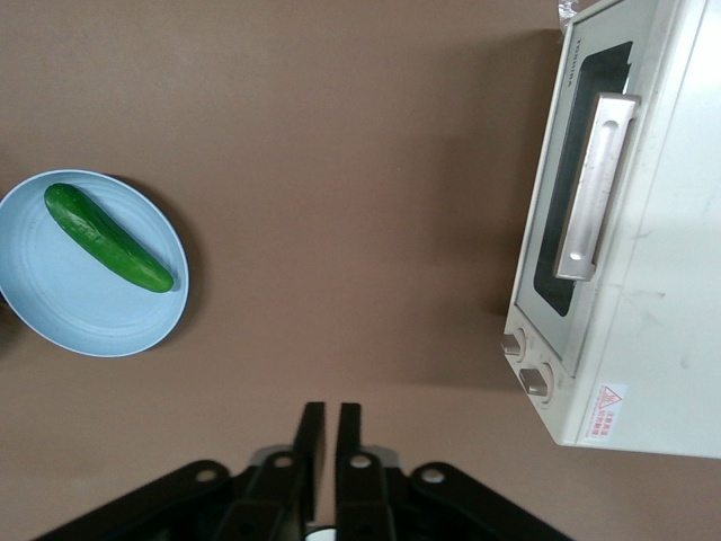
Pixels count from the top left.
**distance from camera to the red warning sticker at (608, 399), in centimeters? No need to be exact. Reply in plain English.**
In camera coordinates, the red warning sticker at (608, 399) has a depth of 34 centimetres.

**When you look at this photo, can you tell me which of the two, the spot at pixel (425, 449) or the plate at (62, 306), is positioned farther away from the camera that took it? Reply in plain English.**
Checking the spot at pixel (425, 449) against the plate at (62, 306), the farther from the camera turns out to be the spot at pixel (425, 449).

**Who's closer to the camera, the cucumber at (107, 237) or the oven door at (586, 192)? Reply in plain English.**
Comparing the cucumber at (107, 237) with the oven door at (586, 192), the nearer to the camera is the oven door.

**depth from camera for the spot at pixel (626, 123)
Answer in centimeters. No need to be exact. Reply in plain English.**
The spot at pixel (626, 123) has a depth from the camera of 29 centimetres.

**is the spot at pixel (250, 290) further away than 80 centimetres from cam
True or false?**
false

